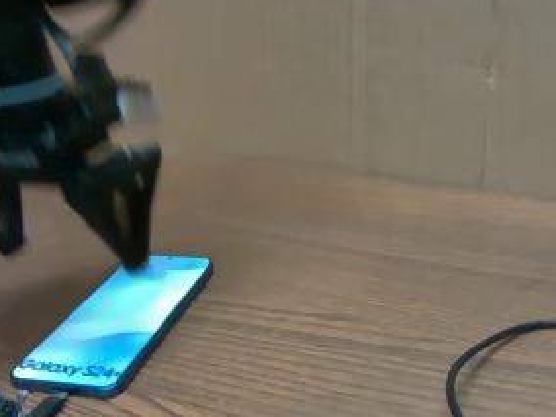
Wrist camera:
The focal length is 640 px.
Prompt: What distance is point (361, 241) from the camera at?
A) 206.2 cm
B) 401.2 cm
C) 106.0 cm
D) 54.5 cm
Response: D)

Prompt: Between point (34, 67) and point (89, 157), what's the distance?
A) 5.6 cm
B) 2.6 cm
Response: A)

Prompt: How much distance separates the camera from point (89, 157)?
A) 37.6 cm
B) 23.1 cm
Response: A)

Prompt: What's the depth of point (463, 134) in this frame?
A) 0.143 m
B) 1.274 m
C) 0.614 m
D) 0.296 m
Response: C)

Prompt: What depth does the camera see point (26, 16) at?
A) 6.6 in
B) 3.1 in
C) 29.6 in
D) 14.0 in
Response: D)

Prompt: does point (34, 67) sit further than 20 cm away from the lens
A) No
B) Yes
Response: B)

